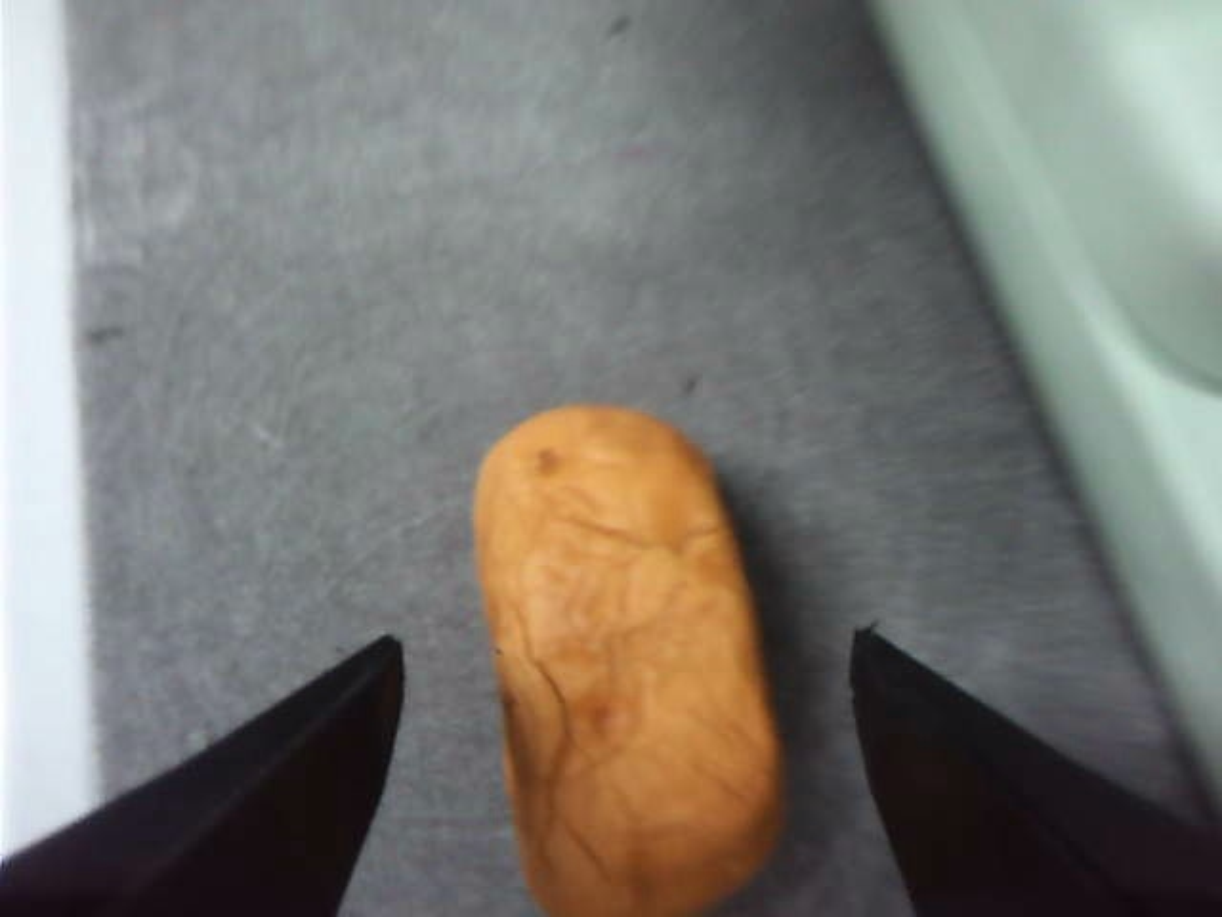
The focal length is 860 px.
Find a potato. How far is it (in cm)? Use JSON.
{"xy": [642, 753], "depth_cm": 13.4}
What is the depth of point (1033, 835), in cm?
7.7
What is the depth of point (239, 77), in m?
0.238
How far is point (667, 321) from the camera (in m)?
0.211
